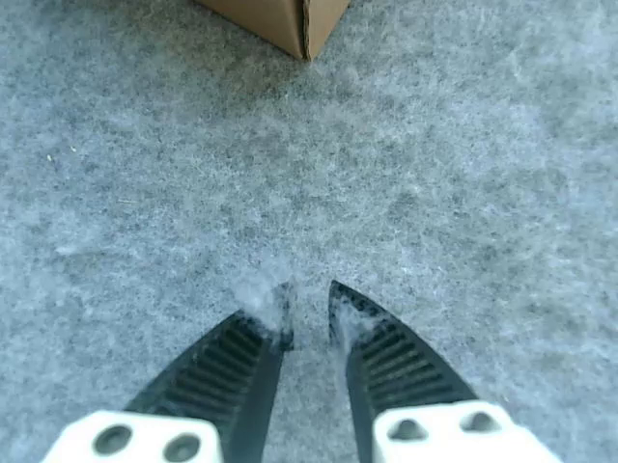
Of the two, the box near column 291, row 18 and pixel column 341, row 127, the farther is pixel column 341, row 127.
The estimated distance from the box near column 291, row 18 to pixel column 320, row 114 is 3.0cm.
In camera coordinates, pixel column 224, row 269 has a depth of 13.4cm.
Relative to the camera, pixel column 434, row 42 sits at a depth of 13.4cm.
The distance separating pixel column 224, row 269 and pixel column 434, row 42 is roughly 9.4cm.
